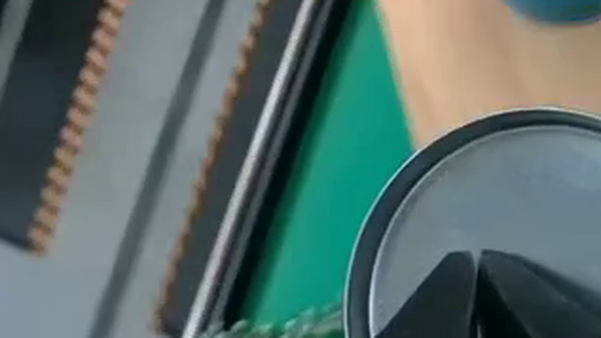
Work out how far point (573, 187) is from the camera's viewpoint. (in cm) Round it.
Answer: around 10 cm
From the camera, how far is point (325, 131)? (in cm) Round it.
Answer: around 43 cm
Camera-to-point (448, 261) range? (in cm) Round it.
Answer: around 10 cm
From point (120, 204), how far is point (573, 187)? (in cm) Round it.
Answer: around 184 cm
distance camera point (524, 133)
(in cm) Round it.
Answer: around 11 cm
